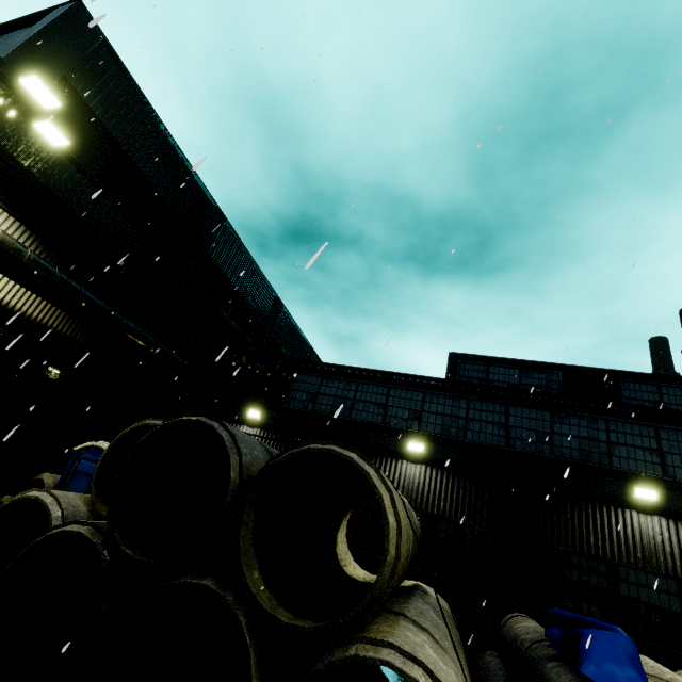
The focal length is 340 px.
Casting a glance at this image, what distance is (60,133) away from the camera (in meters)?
9.05

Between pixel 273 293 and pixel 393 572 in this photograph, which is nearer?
pixel 393 572

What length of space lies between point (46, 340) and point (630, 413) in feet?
60.2

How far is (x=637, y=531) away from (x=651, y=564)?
706 mm

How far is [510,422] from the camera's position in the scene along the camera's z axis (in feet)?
35.4

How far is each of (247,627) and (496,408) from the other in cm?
965

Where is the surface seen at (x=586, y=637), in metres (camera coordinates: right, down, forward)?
(3.42, 4.13, 4.74)

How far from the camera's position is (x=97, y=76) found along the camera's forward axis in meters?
11.9

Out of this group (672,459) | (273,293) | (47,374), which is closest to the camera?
(672,459)

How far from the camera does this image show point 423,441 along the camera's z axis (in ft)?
36.2

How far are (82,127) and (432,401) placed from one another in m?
15.2

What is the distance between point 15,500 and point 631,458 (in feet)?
47.5

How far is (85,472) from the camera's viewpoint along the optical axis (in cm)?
907

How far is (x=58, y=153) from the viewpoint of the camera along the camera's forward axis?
1098 centimetres

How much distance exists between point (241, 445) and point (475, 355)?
1271cm

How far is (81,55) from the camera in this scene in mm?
11141

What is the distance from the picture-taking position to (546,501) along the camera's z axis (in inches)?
372

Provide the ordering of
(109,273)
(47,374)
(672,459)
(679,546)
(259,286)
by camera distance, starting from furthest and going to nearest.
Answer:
(259,286)
(109,273)
(47,374)
(672,459)
(679,546)

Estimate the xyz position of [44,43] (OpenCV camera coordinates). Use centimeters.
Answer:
(-886, -889, 1018)

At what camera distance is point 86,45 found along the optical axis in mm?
11250

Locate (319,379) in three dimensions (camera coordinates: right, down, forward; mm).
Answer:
(-847, 1509, 13227)

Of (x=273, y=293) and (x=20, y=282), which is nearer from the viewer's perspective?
(x=20, y=282)

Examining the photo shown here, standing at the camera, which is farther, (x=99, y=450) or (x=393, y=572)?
(x=99, y=450)
